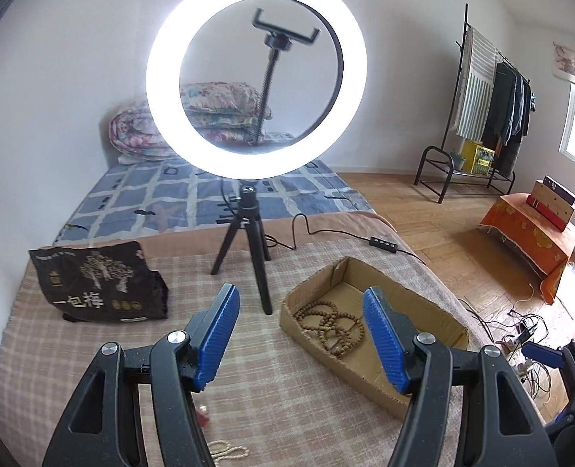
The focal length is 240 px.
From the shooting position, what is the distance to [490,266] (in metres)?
1.02

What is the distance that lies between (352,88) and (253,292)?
1.180 feet

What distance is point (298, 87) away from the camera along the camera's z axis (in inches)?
55.42

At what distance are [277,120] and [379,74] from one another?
85.7cm

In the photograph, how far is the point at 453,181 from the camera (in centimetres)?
197.3

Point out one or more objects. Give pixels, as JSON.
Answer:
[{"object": "white pearl necklace", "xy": [226, 451]}]

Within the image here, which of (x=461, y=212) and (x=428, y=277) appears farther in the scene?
(x=461, y=212)

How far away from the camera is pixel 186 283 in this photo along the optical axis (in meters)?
0.42

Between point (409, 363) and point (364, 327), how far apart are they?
333mm

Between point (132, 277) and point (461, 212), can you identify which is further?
point (461, 212)

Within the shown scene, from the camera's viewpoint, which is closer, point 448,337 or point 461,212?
point 448,337

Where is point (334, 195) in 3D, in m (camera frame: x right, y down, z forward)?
(0.157, -0.129, 0.804)

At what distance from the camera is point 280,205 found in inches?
27.85

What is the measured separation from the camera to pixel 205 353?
0.235 ft

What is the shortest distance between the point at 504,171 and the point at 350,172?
1664 mm

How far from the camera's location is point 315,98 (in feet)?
4.85

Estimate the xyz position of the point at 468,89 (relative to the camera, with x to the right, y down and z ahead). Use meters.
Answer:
(1.354, -1.087, 1.219)

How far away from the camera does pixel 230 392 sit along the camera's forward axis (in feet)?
0.88
